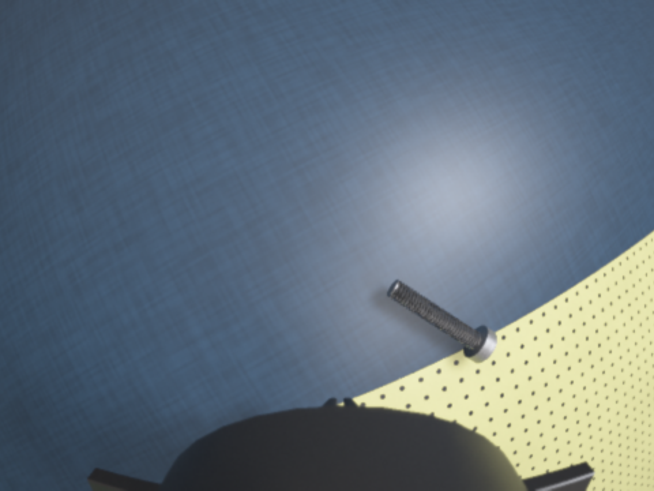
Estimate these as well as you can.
From where this photo was taken, how far away is the bolt seen at (450, 325)?
A: 65.7 centimetres B: 16.6 centimetres C: 33.0 centimetres D: 8.3 centimetres
-> B
Pixel (636, 202) — depth?
A: 21.1 centimetres B: 38.4 centimetres C: 11.6 centimetres
-> A
Let me know whether pixel (157, 392) is farther from the camera than 30 centimetres.
A: No B: Yes
-> A
is pixel (75, 239) nearer to camera compared to pixel (428, 82)
A: No B: Yes
-> B
Taking 9 centimetres as the threshold, is pixel (405, 319) beyond it from the camera?
A: Yes B: No
-> A
